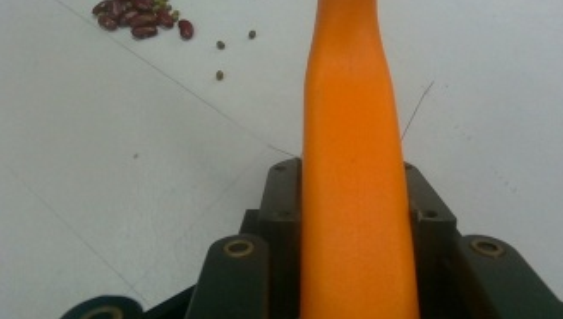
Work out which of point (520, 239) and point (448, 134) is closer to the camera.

point (520, 239)

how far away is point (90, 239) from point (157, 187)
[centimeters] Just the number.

4

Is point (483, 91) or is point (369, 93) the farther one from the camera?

point (483, 91)

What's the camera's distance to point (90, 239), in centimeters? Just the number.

18

